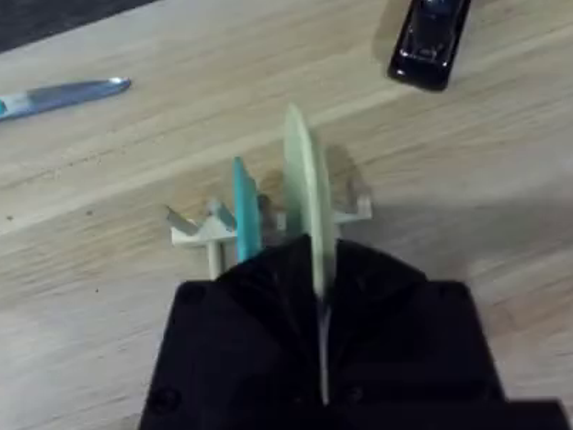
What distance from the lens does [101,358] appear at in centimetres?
33.1

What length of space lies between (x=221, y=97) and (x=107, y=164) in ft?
0.29

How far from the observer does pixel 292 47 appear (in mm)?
369

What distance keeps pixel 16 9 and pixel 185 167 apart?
1324mm

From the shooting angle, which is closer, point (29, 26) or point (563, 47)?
point (563, 47)

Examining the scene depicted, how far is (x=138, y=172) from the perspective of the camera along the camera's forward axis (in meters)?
0.36

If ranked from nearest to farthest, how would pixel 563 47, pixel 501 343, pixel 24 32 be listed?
pixel 501 343 → pixel 563 47 → pixel 24 32

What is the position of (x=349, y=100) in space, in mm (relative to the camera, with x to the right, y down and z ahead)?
(43, -79, 356)

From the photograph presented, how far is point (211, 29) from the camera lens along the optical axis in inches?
14.84

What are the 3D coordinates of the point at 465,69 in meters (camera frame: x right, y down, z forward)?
(0.125, -0.102, 0.355)

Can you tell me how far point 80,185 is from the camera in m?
0.36

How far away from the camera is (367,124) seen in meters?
0.35

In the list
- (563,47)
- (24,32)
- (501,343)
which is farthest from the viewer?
(24,32)

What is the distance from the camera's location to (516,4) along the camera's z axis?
36.3 cm

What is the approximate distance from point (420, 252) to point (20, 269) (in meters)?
0.26

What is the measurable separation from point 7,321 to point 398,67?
0.991 ft

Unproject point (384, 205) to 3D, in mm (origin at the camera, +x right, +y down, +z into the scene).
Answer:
(64, -6, 338)

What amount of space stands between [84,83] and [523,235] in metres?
0.31

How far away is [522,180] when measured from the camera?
33.4 cm

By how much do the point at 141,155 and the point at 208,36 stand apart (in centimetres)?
9.9

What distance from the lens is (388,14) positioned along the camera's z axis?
369 mm

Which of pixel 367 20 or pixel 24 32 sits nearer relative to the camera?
pixel 367 20

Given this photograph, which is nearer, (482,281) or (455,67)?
(482,281)
